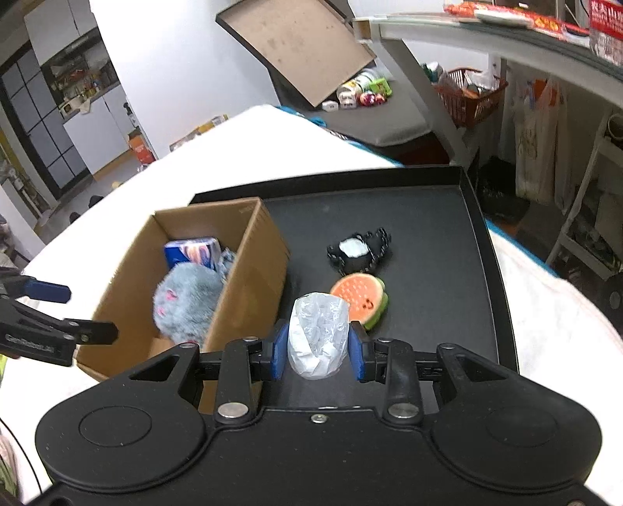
Judging by depth only, is the cardboard box located at 249,280 nearer to the viewer than the crumpled plastic bag located at 317,334?
Answer: No.
Judging by depth only, is the surface at 105,125 nearer to the viewer than the surface at 379,214?
Answer: No.
Judging by depth only, is the surface at 481,50 nearer to the viewer than the surface at 299,436?
Answer: No.
Has the surface at 430,241 got more than 20 centimetres of space between it and the camera?
Answer: Yes.
From where this photo was taken, how far away is the surface at 391,254? A rough figure will do.
Answer: 32 centimetres.
From the camera, how far is the surface at 389,231? A rough figure will do.
Answer: Estimated at 34 centimetres.
The crumpled plastic bag located at 317,334 is how far from the cardboard box located at 249,280? A rough figure will do.
Answer: It comes to 12 centimetres.
